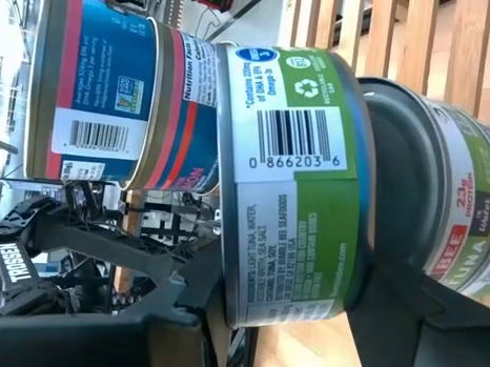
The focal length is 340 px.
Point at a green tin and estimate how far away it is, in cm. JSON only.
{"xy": [288, 179], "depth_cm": 7.5}
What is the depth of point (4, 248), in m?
0.431
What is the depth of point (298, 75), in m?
0.083
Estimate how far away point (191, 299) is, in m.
0.064
